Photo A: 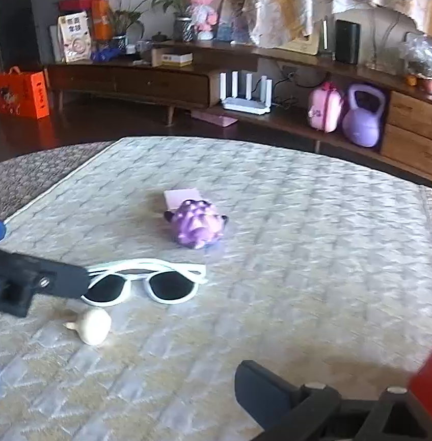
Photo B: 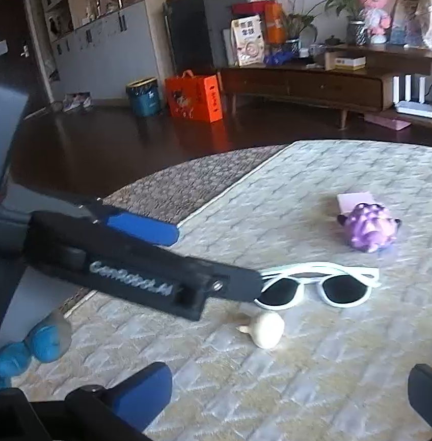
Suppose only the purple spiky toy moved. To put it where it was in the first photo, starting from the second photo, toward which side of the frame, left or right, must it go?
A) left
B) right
A
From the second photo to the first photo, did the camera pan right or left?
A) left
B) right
B
